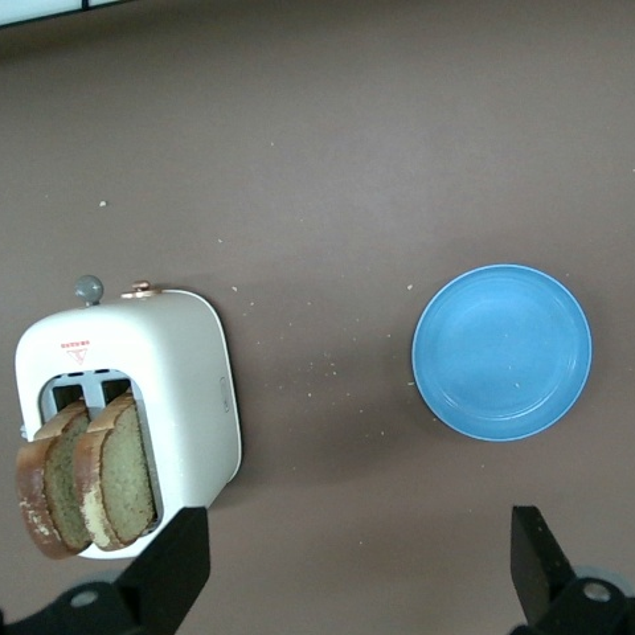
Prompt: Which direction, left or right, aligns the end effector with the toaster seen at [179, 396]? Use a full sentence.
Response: To reach the toaster seen at [179, 396], the hand has to go left.

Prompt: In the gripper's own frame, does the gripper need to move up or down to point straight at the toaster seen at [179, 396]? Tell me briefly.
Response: Shift down.

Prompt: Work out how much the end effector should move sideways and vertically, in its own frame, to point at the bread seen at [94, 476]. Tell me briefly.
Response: It's 20.5 cm left and 6.6 cm down.

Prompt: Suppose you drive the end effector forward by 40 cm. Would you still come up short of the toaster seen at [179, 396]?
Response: No

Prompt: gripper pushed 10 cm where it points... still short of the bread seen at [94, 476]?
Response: Yes

